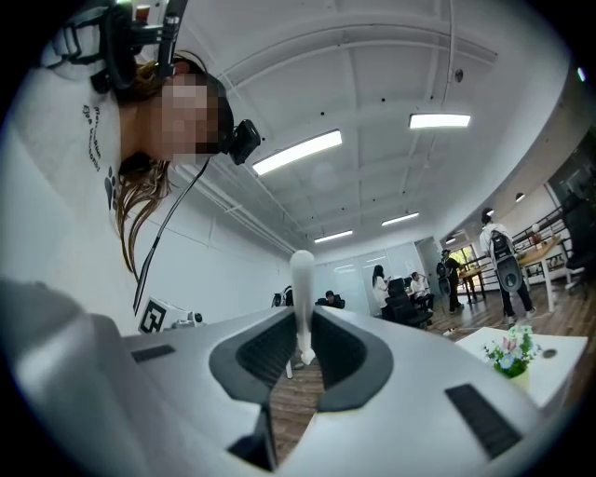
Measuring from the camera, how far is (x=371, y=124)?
2.109 metres

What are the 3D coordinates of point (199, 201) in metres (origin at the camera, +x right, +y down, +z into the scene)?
(-1.853, -0.630, 2.196)

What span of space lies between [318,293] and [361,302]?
5.096ft

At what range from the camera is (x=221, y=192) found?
6.722 ft

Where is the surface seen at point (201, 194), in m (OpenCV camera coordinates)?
(-1.867, -0.786, 2.247)

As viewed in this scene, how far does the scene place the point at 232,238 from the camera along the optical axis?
283.1 centimetres

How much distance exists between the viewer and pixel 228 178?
100.34 inches

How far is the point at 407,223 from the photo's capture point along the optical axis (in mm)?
4733

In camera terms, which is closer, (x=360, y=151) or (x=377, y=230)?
(x=360, y=151)

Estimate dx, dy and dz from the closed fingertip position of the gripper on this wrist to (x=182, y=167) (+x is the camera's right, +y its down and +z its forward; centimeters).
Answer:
(-168.2, -103.0, 140.5)

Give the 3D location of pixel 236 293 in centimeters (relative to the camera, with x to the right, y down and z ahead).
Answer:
(-131.1, 113.8, 255.4)

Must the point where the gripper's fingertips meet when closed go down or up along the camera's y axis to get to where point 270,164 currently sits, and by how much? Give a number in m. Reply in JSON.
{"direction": "up", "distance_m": 1.034}

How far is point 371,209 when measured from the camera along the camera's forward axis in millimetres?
4397

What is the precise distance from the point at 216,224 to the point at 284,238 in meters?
2.597

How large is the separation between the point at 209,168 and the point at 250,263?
2.249 metres

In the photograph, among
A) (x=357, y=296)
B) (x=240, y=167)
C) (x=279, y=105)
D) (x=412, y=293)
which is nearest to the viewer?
(x=279, y=105)

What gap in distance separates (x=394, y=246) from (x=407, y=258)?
648 millimetres

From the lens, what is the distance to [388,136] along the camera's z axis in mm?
2330

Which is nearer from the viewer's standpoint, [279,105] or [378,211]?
[279,105]

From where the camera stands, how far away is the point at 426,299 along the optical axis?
3.018m

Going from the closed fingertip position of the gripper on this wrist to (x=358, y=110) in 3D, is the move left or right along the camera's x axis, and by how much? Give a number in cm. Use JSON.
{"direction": "right", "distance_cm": 99.5}

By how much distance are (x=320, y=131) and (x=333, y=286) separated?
15.335ft

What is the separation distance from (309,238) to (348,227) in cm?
164.4

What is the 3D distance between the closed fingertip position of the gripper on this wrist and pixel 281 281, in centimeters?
441.8

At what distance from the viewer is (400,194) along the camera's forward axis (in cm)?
409.9

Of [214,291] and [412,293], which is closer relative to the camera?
[214,291]

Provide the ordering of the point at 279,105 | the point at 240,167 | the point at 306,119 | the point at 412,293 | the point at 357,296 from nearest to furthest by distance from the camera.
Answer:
1. the point at 279,105
2. the point at 306,119
3. the point at 240,167
4. the point at 412,293
5. the point at 357,296
